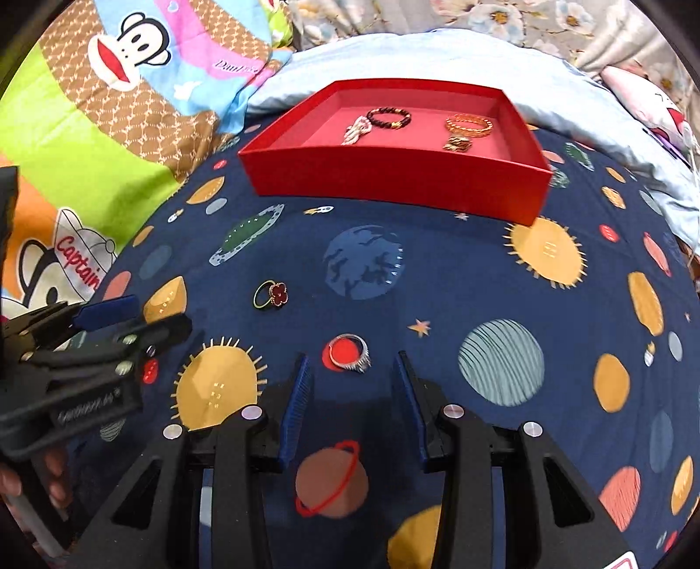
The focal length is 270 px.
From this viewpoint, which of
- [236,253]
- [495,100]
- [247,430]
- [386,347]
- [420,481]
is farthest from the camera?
[495,100]

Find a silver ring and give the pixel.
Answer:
(350, 352)

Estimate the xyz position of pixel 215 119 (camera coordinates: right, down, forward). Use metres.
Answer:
(-0.213, -0.274, 0.319)

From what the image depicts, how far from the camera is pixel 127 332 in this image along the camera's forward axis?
0.096 meters

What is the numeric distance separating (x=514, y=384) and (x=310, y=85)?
0.474 metres

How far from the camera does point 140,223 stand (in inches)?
10.60

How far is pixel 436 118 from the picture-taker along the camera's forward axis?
0.931ft

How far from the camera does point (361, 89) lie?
0.308 metres

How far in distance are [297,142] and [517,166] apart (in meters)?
0.232

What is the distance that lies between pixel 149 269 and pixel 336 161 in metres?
0.199

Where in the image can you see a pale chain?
(357, 129)

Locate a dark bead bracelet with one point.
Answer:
[389, 117]

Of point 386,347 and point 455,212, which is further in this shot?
point 455,212

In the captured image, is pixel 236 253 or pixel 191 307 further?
pixel 236 253

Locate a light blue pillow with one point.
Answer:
[437, 57]

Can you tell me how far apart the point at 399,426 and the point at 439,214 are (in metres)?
0.143

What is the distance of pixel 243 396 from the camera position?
133 mm

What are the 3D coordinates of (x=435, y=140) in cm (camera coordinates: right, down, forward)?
(9.1, -16.6, 24.9)

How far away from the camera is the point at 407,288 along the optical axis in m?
0.155

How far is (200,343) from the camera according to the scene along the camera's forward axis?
0.156m

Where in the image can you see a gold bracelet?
(468, 124)

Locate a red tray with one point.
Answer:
(393, 184)

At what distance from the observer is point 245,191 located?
244 millimetres
